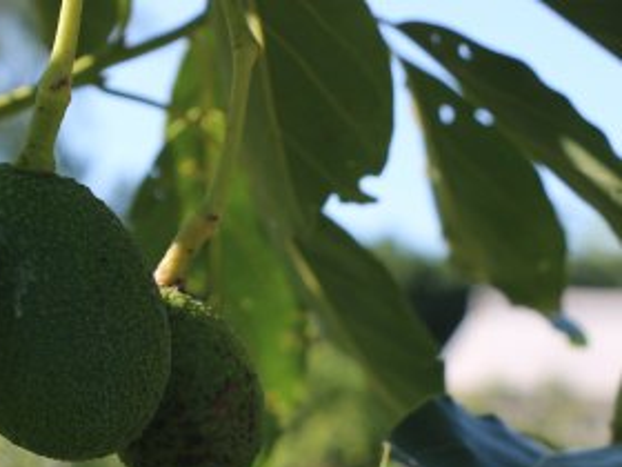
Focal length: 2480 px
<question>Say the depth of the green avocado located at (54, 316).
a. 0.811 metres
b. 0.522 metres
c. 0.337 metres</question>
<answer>a. 0.811 metres</answer>
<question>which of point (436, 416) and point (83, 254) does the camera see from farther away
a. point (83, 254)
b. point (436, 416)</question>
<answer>b. point (436, 416)</answer>
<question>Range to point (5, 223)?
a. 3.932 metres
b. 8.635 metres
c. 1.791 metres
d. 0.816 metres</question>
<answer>d. 0.816 metres</answer>
